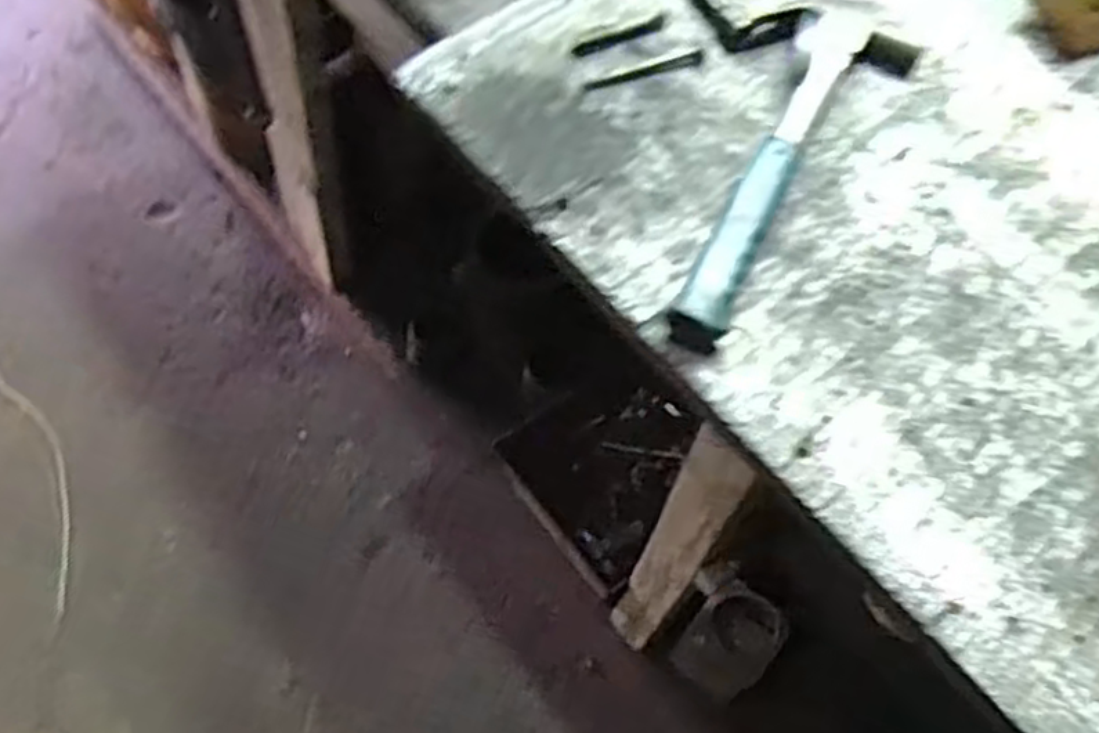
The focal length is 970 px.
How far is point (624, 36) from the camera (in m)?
0.774
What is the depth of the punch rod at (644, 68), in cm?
76.3
